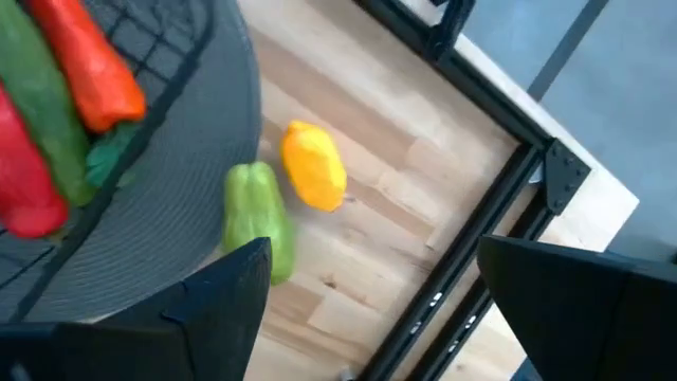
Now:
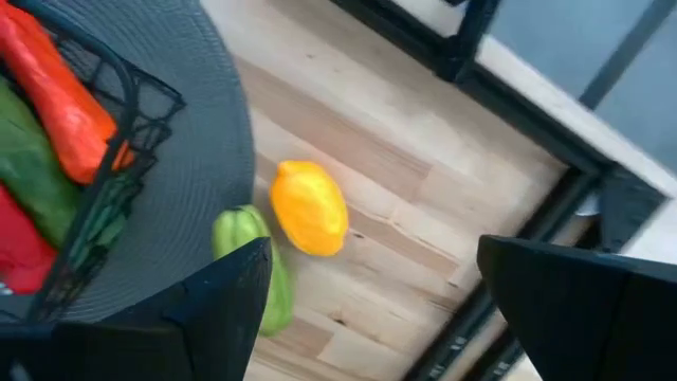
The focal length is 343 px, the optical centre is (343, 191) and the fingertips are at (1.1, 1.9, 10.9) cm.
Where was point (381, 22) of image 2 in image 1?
[379, 6]
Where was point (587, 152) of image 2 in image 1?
[534, 129]
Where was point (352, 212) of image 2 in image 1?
[348, 176]
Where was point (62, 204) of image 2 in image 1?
[74, 150]
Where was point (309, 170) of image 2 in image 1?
[315, 129]
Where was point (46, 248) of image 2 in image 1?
[54, 190]
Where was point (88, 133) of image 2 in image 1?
[110, 79]
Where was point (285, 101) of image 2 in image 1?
[292, 71]
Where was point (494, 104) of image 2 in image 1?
[466, 85]
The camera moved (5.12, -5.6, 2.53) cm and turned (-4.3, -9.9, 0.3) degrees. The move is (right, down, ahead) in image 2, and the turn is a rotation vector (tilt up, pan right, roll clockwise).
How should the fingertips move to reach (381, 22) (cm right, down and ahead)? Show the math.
Match in image 1: (379, 6)
Lens distortion: small
With the camera's turn undone = (379, 6) rotated by (4.3, 9.9, -0.3) degrees = (443, -36)
Shift in x = 443 - 381 = 62 px
Pixels from centre = 443 - 343 = 100 px
Depth = (focal length · move right - pixels from centre · move ahead) / shift = (343 · 5.12 - 100 · 2.53) / 62 = (1756.16 - 253) / 62 = 1503.16 / 62 = 24.2 cm
Right of the camera = (x - centre x) · depth / focal length = (381 - 343) · 24.2 / 343 = 2.7 cm
Down from the camera = (y - centre y) · depth / focal length = (22 - 191) · 24.2 / 343 = -11.9 cm
From the fingertips = (right, down, depth) - fingertips = (2.7, -11.9, 24.2) - (1.1, 1.9, 10.9) = (1.6, -13.8, 13.3) cm
Is that point where the fingertips would close? no
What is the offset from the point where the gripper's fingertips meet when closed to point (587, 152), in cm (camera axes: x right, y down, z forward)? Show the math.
Match in image 1: (534, 129)
Lens distortion: small
With the camera's turn undone = (534, 129) rotated by (4.3, 9.9, -0.3) degrees = (625, 91)
Shift in y = 91 - 152 = -61 px
Pixels from centre = 91 - 191 = -100 px
Depth = (focal length · move down - pixels from centre · move ahead) / shift = (343 · (-5.6) - (-100) · 2.53) / (-61) = (-1920.8 - (-253)) / (-61) = -1667.8 / (-61) = 27.3 cm
Right of the camera ≈ 19.7 cm
Down from the camera ≈ -3.1 cm
From the fingertips = (right, down, depth) - fingertips = (19.7, -3.1, 27.3) - (1.1, 1.9, 10.9) = (18.6, -5.0, 16.4) cm
Is that point where the fingertips would close? no
